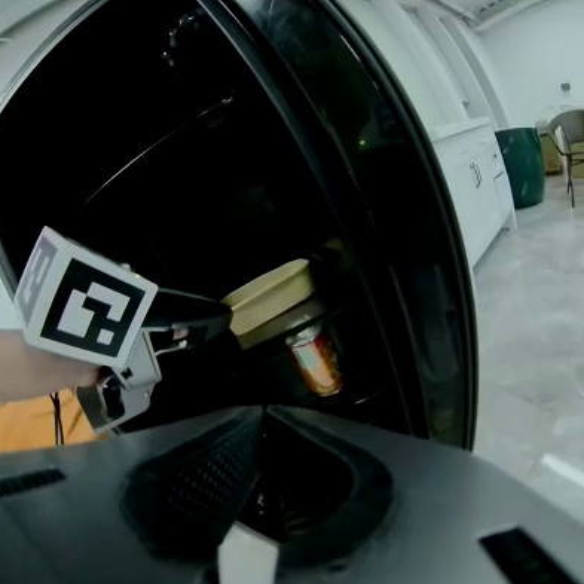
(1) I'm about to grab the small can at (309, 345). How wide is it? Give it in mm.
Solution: 54 mm
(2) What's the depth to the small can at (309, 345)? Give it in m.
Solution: 0.293 m
